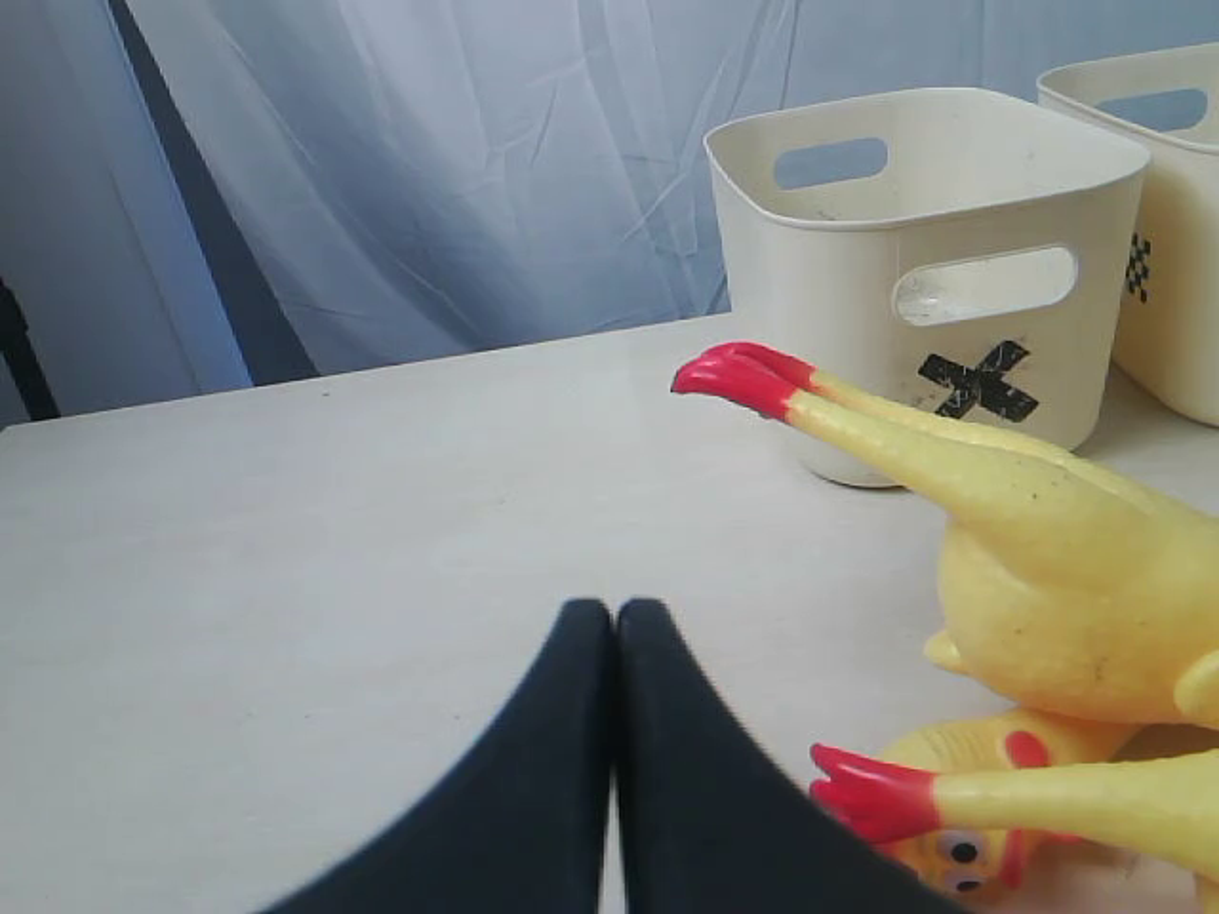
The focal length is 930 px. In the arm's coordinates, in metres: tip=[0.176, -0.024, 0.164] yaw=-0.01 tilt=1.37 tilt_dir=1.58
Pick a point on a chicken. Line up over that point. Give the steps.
Chicken: pixel (1077, 572)
Spot straight below the gripper: below the image
Gap right in the image: about 0.120 m
Gap up in the image: about 0.115 m
Image right, in the arm's axes = (cos(yaw), sin(yaw)) = (cos(-0.01), sin(-0.01)) = (1.000, -0.010)
Image up, in the arm's axes = (-sin(yaw), cos(yaw)) = (0.010, 1.000)
Move = gap right * image right + gap up * image up = 0.120 * (1.000, -0.010) + 0.115 * (0.010, 1.000) = (0.121, 0.114) m
Target = tip + move = (0.176, -0.024) + (0.121, 0.114) = (0.297, 0.090) m
Length of the move = sqrt(0.121^2 + 0.114^2) = 0.166 m
Lined up to begin with (within 0.02 m)? 0.166 >= 0.02, so no
